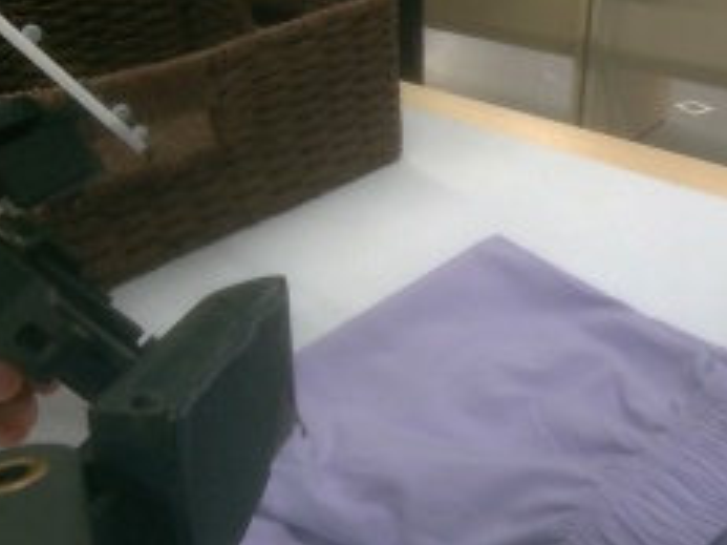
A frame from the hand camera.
> Distance of the gathered waistband located at <649, 508> from the lens?
(A) 11 cm (B) 4 cm (C) 6 cm (D) 19 cm
D
> Distance of point <539, 527> from the lens?
(A) 40 cm (B) 81 cm (C) 20 cm (D) 10 cm
C
> Distance of point <152, 426> from the lens?
(A) 7 cm (B) 2 cm (C) 4 cm (D) 13 cm
A
> Distance of point <33, 247> from the lens?
(A) 27 cm (B) 53 cm
A
> Distance of point <221, 92> from the lens?
(A) 117 cm (B) 81 cm (C) 40 cm (D) 57 cm
C
> Distance of point <432, 445> from the lens?
(A) 48 cm (B) 25 cm
B
> Depth estimate for point <388, 114>, please.
(A) 86 cm (B) 50 cm
B
